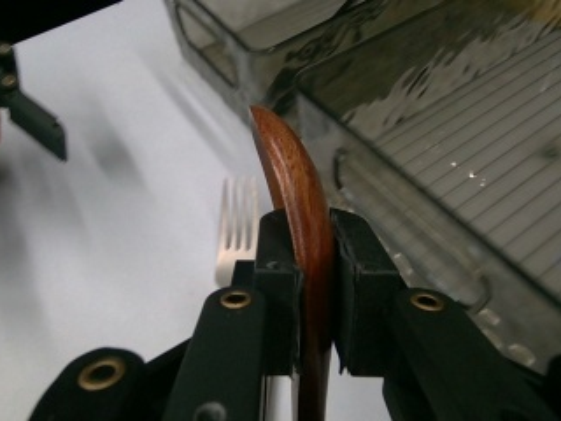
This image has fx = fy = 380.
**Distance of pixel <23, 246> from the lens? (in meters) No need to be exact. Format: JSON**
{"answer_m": 0.24}

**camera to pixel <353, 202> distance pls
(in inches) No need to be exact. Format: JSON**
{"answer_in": 7}

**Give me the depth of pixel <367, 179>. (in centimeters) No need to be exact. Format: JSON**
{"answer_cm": 16}

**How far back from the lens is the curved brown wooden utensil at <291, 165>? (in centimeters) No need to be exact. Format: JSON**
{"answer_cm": 9}

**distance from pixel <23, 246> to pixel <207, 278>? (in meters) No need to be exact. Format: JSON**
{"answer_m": 0.13}

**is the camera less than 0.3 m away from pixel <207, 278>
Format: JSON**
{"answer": true}

